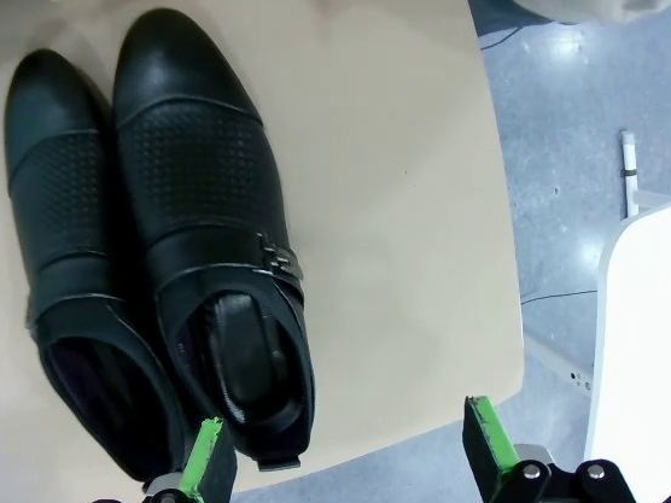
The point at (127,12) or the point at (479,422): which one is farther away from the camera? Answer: the point at (127,12)
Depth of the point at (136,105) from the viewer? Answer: 21.1 centimetres
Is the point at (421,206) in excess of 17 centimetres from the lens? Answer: yes
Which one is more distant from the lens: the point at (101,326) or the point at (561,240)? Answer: the point at (561,240)
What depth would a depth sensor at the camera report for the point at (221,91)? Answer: 22.4 centimetres
